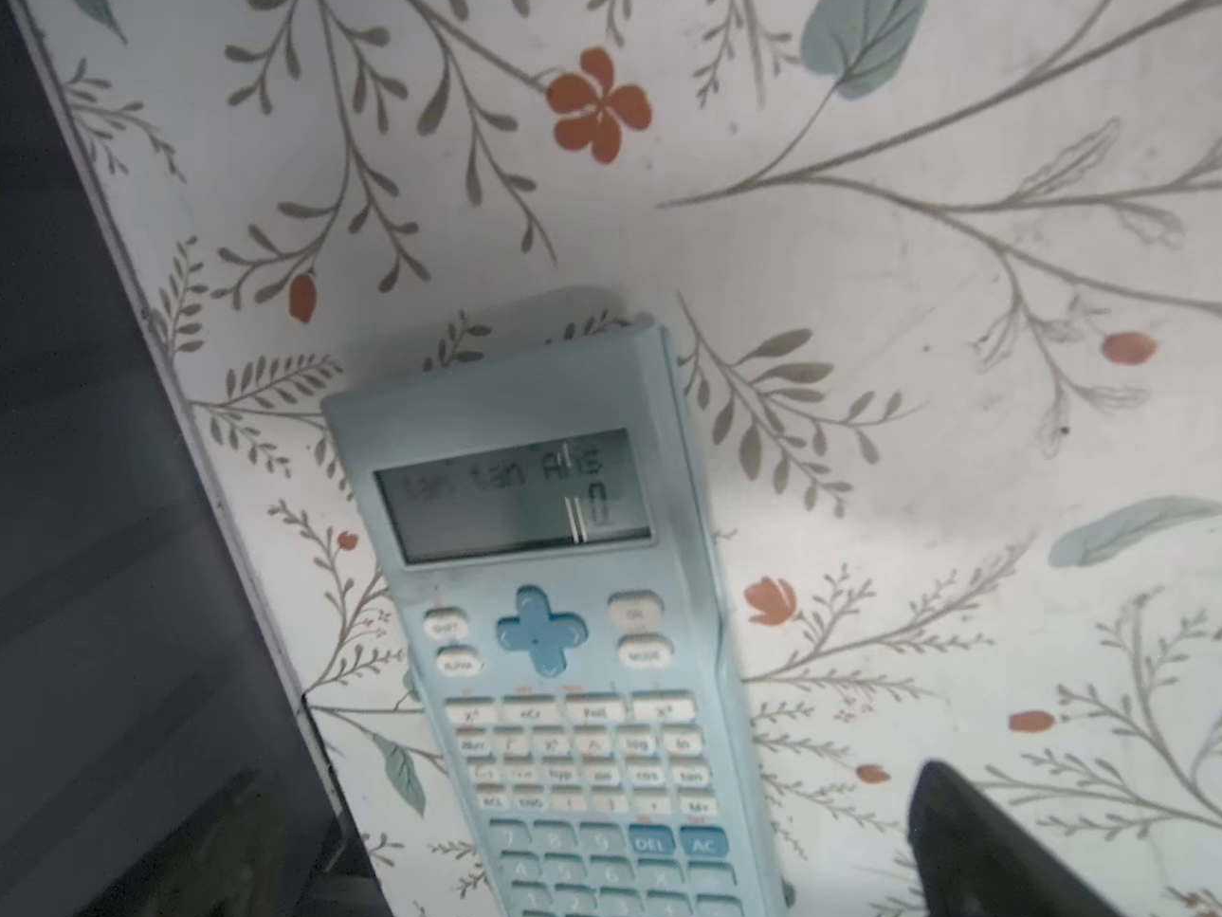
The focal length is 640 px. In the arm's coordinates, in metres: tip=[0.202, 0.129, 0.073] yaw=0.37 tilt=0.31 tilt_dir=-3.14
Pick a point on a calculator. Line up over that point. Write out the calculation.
Calculator: pixel (565, 654)
Going straight down, the gripper lands at: (645, 617)
Offset right in the image ~ -0.019 m
Offset up in the image ~ -0.013 m
Image right, in the arm's axes = (cos(yaw), sin(yaw)) = (cos(0.37), sin(0.37)) = (0.932, 0.362)
Image up, in the arm's axes = (-sin(yaw), cos(yaw)) = (-0.362, 0.932)
Move = offset right * image right + offset up * image up = -0.019 * (0.932, 0.362) + (-0.013) * (-0.362, 0.932) = (-0.013, -0.019) m
Target = tip + move = (0.202, 0.129) + (-0.013, -0.019) = (0.189, 0.110) m
Length of the move = sqrt((-0.013)**2 + (-0.019)**2) = 0.023 m
Lined up to begin with (within 0.02 m)? 0.023 >= 0.02, so no
